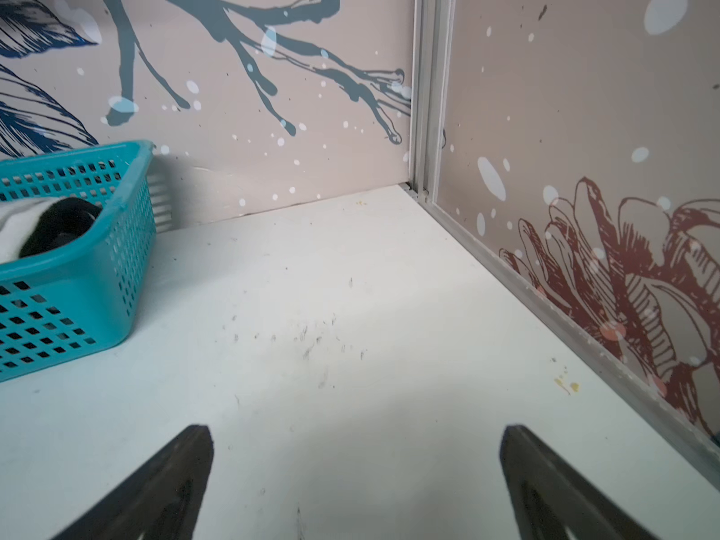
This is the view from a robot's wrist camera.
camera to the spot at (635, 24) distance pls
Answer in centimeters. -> 22.1 cm
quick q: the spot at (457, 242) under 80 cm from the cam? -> yes
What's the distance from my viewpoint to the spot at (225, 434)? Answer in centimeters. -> 19.9 cm
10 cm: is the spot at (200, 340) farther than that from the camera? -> yes
